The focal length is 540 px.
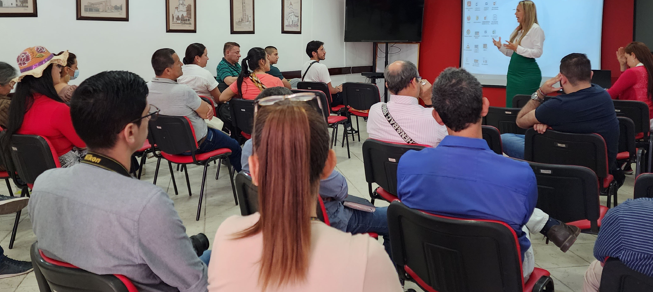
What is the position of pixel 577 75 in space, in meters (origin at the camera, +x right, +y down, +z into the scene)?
(1.55, -0.43, 3.28)

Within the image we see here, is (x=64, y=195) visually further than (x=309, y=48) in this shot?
No

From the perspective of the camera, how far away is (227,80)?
21.9 feet

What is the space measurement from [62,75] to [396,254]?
3532mm

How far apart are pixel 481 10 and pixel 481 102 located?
759 centimetres

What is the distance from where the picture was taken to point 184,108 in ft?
13.7

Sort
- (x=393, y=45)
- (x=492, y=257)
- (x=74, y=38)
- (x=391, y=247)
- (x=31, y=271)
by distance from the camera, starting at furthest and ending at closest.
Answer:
1. (x=393, y=45)
2. (x=74, y=38)
3. (x=31, y=271)
4. (x=391, y=247)
5. (x=492, y=257)

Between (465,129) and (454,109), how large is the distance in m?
0.09

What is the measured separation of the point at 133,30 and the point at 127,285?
614 cm

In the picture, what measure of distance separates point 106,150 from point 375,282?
997 mm

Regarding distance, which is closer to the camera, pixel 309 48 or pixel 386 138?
pixel 386 138

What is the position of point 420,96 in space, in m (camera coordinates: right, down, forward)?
(0.68, -0.36, 3.91)

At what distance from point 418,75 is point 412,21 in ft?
21.1

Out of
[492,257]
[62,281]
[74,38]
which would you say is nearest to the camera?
[62,281]

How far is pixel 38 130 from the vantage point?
3162 millimetres

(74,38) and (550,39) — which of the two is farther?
(550,39)

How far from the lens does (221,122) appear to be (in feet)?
16.5

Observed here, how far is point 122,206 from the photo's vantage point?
1395 millimetres

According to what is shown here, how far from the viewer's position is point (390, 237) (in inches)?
77.0

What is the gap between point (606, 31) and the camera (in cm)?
799

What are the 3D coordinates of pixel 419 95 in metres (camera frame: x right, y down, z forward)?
(0.65, -0.35, 3.74)

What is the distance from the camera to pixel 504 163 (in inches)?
70.0

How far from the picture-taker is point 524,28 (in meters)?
5.86
